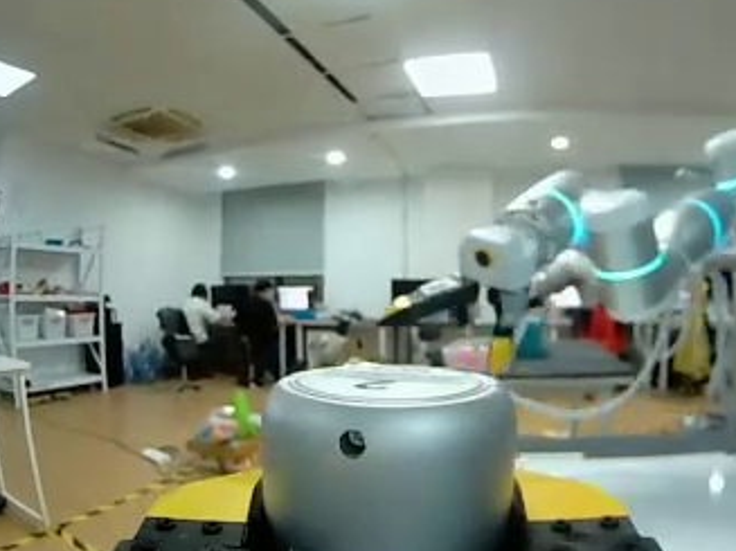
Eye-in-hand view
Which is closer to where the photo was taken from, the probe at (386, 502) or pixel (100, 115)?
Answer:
the probe at (386, 502)
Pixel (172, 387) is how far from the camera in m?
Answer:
approximately 4.75 metres
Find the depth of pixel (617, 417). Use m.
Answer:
approximately 3.31 metres
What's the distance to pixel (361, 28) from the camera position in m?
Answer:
approximately 2.66 metres
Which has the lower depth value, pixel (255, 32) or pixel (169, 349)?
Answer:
pixel (255, 32)
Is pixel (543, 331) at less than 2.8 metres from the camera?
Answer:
yes
